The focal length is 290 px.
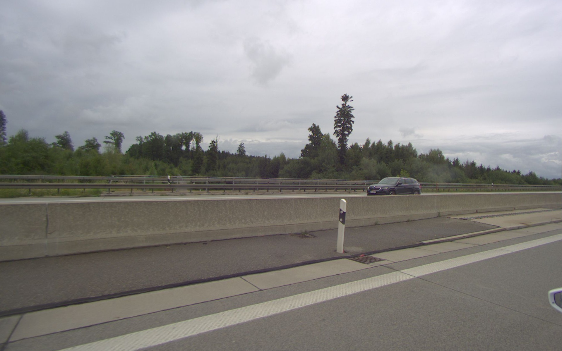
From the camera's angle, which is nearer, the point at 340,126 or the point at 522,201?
the point at 522,201

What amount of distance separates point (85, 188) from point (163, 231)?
54.3ft

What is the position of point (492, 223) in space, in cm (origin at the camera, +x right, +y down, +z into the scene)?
(686, 146, 945)

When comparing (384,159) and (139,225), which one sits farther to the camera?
(384,159)

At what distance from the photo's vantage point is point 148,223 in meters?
5.87

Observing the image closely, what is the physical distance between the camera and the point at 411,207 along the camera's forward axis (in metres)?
10.5

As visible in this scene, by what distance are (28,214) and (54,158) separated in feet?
138

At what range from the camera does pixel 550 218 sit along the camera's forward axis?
11.6 meters

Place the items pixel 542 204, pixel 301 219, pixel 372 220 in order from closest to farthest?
pixel 301 219
pixel 372 220
pixel 542 204

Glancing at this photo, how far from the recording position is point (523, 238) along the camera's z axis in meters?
7.71

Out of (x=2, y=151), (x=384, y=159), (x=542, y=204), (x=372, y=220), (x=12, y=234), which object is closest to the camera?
(x=12, y=234)

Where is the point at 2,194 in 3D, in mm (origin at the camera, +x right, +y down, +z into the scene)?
(-15393, 877, 15828)

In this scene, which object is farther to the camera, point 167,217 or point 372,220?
point 372,220

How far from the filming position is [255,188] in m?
25.8

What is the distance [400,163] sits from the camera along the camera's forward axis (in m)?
70.7

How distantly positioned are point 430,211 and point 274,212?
22.6 ft

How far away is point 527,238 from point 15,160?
44.7 metres

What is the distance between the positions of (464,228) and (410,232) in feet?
6.97

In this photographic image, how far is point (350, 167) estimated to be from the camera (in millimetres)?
70560

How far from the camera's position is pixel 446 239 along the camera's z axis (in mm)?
7452

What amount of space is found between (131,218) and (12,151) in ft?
130

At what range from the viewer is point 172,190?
21106 mm

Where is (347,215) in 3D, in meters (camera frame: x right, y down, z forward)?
(1.97, 1.11, 8.80)
